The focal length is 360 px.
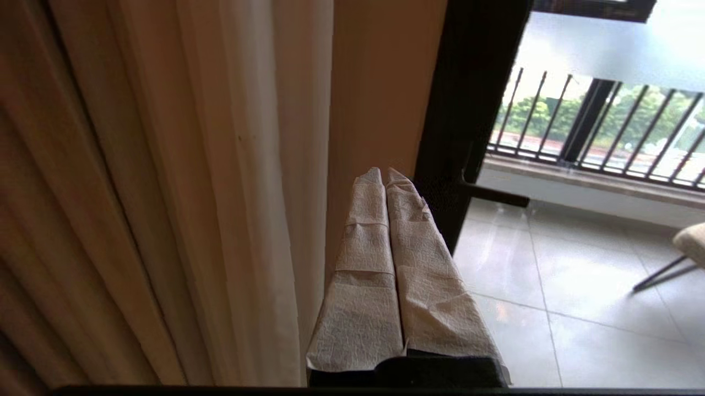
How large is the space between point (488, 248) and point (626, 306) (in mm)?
633

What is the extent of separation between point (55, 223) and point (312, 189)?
13.74 inches

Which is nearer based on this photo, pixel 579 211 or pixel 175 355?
pixel 175 355

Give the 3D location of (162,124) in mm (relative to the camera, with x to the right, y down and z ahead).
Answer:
(-216, -94, 402)

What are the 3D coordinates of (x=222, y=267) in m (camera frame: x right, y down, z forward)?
(-0.188, 0.084, 0.510)

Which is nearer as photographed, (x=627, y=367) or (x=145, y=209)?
(x=145, y=209)

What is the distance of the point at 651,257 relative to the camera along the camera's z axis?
182.1 centimetres

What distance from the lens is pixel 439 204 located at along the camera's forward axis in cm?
60.8

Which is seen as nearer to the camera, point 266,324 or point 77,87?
point 77,87

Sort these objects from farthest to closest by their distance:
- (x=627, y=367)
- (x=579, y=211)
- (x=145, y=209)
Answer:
(x=579, y=211)
(x=627, y=367)
(x=145, y=209)

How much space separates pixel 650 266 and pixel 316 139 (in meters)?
2.065

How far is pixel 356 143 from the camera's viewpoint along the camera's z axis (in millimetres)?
498

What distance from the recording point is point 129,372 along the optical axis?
2.277 ft

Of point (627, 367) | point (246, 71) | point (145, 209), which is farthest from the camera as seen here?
point (627, 367)

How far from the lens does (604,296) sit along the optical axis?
165.3 cm

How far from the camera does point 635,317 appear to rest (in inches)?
62.09

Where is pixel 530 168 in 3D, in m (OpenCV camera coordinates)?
(0.953, -0.215, 1.942)

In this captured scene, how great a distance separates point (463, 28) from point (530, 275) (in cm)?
154.4

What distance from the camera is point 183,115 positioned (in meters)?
0.394

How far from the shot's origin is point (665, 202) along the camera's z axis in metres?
1.867

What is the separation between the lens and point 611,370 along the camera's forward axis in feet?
4.568

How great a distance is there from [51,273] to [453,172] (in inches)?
24.27

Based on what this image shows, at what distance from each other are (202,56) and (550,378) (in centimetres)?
155.7
